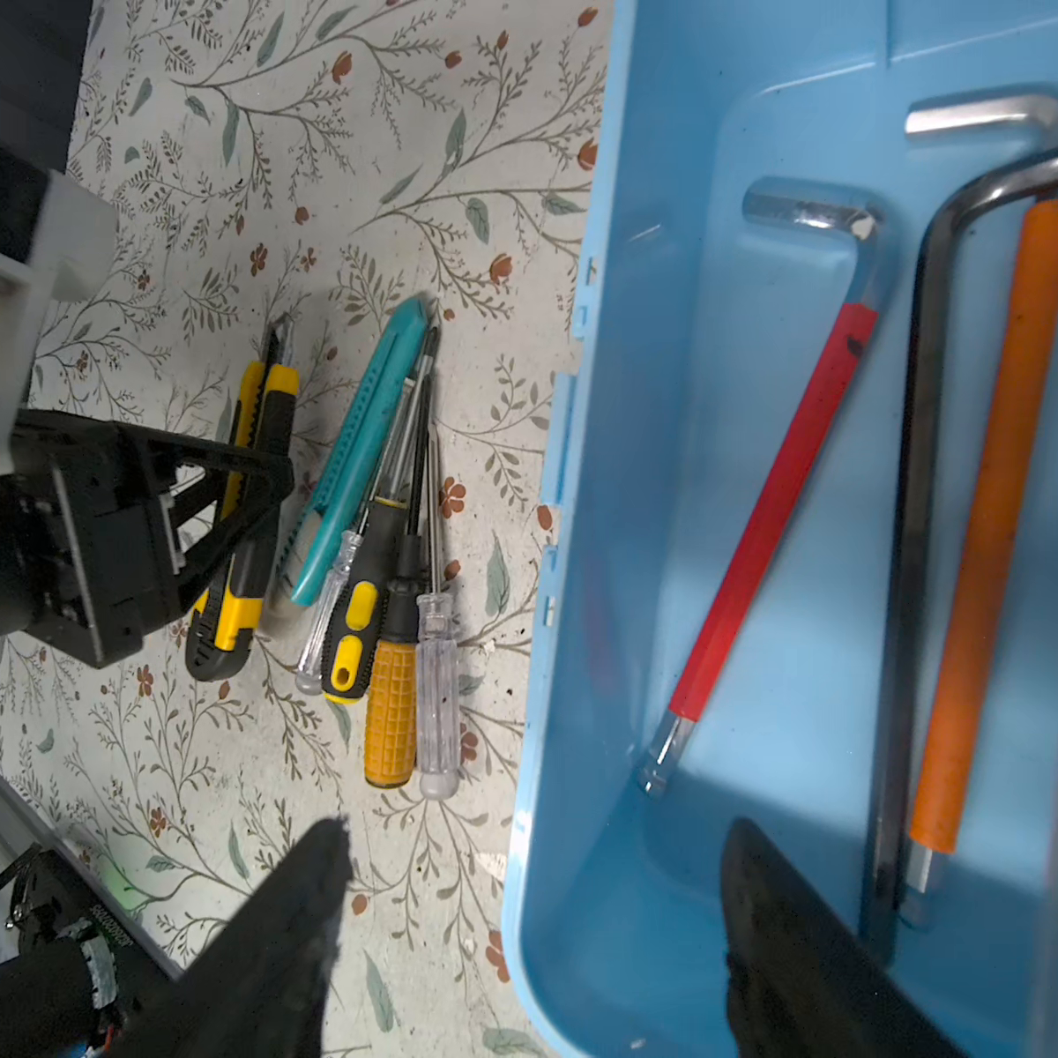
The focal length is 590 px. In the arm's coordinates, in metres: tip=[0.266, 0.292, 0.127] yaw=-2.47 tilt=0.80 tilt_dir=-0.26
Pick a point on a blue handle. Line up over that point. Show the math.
Blue handle: pixel (403, 336)
Going straight down, the gripper lands at: (713, 730)
Offset right in the image ≈ -0.127 m
Offset up in the image ≈ 0.149 m
Image right, in the arm's axes = (cos(yaw), sin(yaw)) = (cos(-2.47), sin(-2.47)) = (-0.783, -0.622)
Image up, in the arm's axes = (-sin(yaw), cos(yaw)) = (0.622, -0.783)
Move = offset right * image right + offset up * image up = -0.127 * (-0.783, -0.622) + 0.149 * (0.622, -0.783) = (0.192, -0.038) m
Target = tip + move = (0.266, 0.292) + (0.192, -0.038) = (0.458, 0.254) m
Length of the move = sqrt(0.192^2 + (-0.038)^2) = 0.196 m
Lined up before the move (within 0.02 m)? 0.196 >= 0.02, so no
